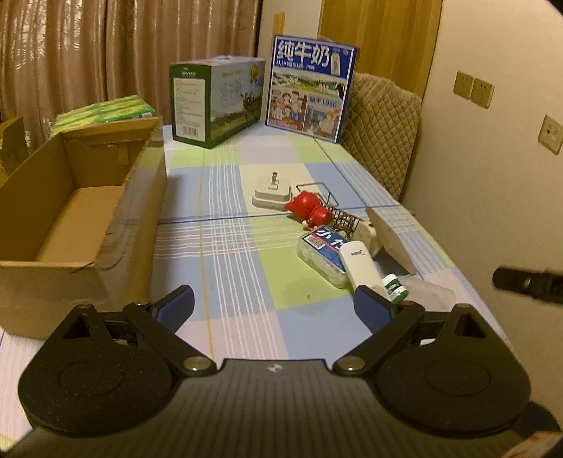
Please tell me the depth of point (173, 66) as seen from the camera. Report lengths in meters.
0.494 meters, roughly.
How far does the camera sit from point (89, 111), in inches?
It's about 20.5 inches away.
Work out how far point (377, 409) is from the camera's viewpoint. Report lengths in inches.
I'd estimate 1.7 inches.
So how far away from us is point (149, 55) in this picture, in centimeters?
Its depth is about 114.8 centimeters.
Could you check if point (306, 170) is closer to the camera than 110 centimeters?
yes
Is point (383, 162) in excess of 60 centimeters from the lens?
yes
